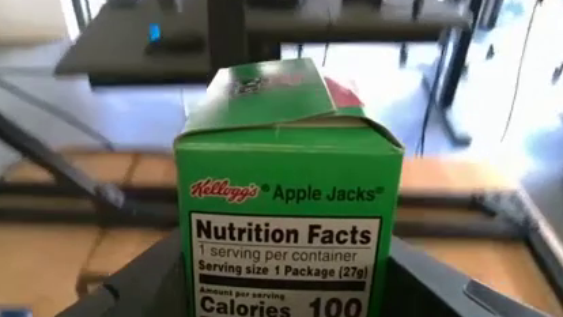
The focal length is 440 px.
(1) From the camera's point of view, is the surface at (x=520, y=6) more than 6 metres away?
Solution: Nope.
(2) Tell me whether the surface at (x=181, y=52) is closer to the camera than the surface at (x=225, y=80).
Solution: Nope.
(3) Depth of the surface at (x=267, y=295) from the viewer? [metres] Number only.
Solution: 0.089
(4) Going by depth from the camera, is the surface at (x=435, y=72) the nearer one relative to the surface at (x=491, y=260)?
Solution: Nope.
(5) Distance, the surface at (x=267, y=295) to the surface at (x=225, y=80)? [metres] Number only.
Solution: 0.053
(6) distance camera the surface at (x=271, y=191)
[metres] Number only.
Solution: 0.083
